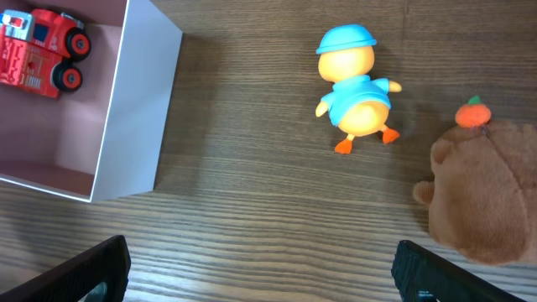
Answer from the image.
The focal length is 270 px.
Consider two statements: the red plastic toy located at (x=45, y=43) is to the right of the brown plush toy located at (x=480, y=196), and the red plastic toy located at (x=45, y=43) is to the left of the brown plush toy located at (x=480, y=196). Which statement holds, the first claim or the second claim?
the second claim
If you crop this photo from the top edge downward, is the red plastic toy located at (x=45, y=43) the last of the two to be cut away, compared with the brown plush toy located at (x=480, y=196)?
no
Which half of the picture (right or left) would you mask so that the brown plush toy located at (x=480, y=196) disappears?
right
